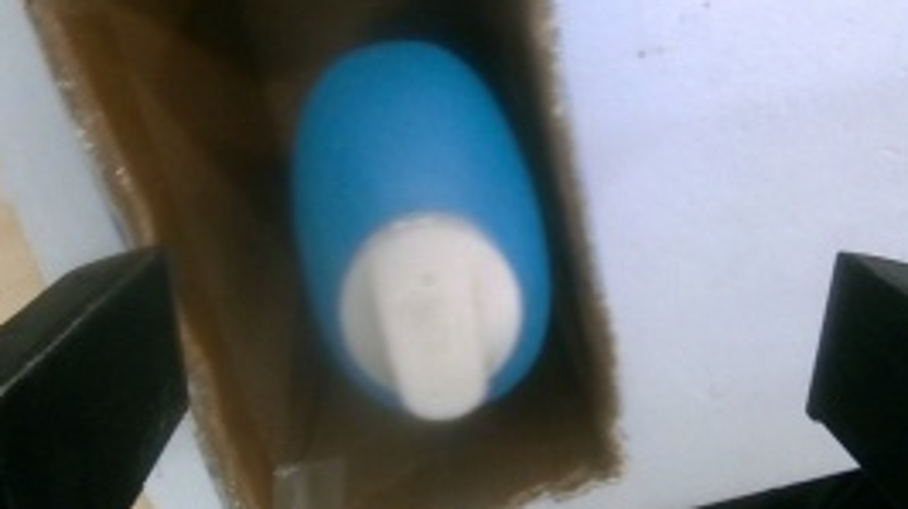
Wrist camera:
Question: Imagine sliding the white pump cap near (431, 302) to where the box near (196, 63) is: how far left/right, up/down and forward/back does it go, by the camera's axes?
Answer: Left by 2.8in, then up by 2.7in, then forward by 3.9in.

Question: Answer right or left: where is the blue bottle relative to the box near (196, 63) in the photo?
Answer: Right.

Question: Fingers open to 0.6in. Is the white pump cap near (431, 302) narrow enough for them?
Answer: No.

